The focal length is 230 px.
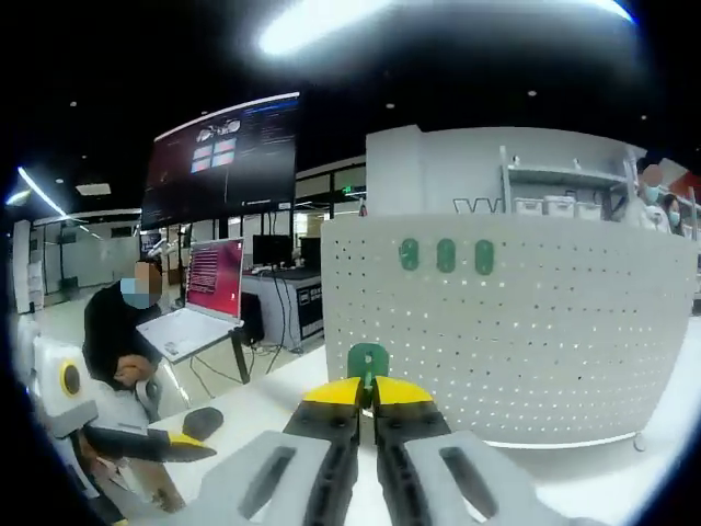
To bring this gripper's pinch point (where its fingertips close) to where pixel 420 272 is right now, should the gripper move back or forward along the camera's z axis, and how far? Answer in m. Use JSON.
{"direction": "forward", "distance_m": 0.188}

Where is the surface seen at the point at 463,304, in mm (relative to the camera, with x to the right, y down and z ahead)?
(133, 46, 287)

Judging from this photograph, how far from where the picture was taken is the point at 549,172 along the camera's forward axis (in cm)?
149.4

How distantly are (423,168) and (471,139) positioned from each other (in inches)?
29.55

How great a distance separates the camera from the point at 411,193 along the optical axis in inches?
105.57

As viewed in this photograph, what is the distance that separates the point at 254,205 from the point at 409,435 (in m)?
0.59

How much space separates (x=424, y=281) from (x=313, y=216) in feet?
14.20

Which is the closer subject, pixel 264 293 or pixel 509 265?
pixel 509 265

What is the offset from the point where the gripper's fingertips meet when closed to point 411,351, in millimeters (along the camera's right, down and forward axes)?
(60, 70, 207)

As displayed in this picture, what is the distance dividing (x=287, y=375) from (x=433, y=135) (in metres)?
3.06

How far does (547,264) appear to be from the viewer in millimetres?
222

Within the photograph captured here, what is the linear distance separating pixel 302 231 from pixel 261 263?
1.96m

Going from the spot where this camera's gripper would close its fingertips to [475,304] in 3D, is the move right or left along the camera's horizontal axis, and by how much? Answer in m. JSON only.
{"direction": "right", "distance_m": 0.136}

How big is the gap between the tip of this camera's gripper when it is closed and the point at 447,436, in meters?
0.08

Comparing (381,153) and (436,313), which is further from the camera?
(381,153)

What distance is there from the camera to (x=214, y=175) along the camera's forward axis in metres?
0.51

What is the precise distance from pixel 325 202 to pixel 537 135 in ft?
11.98

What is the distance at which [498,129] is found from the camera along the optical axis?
2.11 metres

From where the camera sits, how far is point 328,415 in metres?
0.07

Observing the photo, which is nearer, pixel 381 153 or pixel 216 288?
pixel 216 288

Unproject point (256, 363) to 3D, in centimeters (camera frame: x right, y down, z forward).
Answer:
(-101.5, 88.8, 189.1)

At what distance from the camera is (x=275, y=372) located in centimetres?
54.8

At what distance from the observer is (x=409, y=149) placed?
263.6cm

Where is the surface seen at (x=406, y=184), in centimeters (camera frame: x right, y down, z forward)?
(52.5, -104.6, 270.1)

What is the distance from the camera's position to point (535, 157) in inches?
75.56

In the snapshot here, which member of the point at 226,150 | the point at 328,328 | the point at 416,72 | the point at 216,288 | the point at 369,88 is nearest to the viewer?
the point at 328,328

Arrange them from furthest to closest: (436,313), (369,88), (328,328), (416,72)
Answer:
(369,88), (416,72), (328,328), (436,313)
